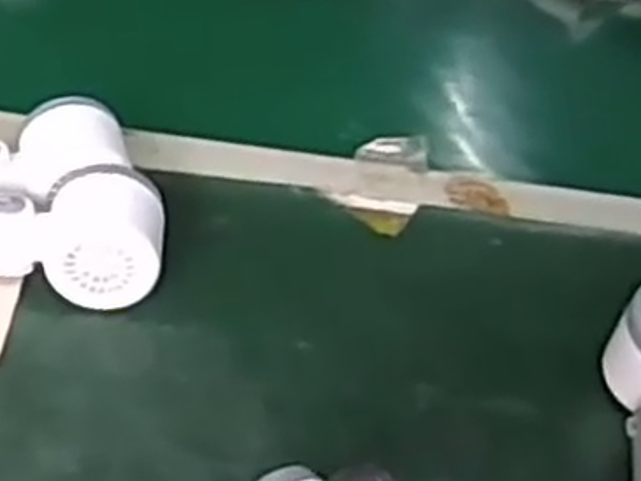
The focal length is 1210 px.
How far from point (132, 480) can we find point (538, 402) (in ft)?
0.718

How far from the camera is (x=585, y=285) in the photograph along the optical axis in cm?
69.3

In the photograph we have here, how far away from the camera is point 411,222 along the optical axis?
718 mm

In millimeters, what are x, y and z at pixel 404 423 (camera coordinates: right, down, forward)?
(41, 90, 591)

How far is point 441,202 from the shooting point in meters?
0.735

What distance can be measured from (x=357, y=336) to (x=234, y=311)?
0.220ft

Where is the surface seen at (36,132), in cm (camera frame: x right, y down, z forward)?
(-15.6, -5.9, 65.1)

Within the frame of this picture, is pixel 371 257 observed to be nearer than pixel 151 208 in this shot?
No

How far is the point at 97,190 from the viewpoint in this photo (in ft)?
1.985

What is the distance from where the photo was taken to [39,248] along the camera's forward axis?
0.608 meters

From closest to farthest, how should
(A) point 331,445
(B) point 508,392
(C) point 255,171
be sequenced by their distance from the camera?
(A) point 331,445, (B) point 508,392, (C) point 255,171

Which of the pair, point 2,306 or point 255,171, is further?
point 255,171

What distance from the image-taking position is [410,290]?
0.676m

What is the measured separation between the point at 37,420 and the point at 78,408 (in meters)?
0.020

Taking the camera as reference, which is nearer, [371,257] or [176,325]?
[176,325]

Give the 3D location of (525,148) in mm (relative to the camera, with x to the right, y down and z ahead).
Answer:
(349, -157, 2089)

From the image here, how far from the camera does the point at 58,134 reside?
64.9 centimetres

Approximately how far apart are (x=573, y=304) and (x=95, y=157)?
0.276 metres

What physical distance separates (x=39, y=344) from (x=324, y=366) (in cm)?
14.3

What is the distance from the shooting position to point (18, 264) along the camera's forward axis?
0.612m

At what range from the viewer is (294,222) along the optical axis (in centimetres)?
67.8

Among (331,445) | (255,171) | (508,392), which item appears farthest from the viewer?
(255,171)

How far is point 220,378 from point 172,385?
0.024 meters
